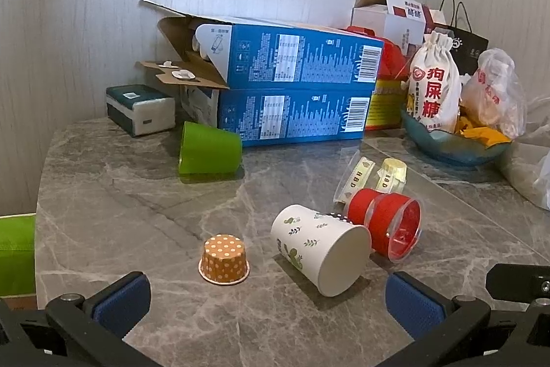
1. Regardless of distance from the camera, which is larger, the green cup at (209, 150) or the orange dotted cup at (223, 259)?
the green cup
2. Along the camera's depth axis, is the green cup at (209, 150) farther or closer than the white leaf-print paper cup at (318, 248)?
farther
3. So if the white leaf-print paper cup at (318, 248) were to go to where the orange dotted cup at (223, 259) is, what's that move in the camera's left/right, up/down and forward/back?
left 8.2 cm, down 1.3 cm and forward 1.7 cm
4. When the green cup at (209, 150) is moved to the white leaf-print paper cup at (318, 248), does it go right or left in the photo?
right
